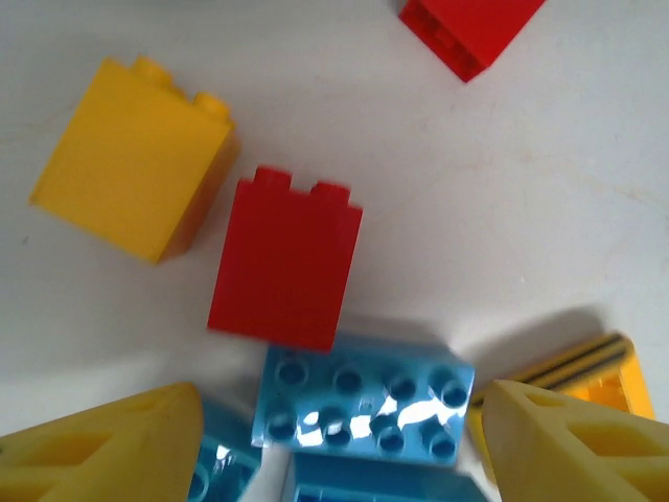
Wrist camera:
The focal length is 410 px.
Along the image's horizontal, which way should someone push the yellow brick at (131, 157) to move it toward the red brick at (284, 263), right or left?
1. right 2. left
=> 1. right
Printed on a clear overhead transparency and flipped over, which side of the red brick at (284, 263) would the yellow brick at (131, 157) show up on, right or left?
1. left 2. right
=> 2. right
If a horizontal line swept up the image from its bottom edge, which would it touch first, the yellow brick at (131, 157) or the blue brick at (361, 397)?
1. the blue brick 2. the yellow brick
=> 1. the blue brick
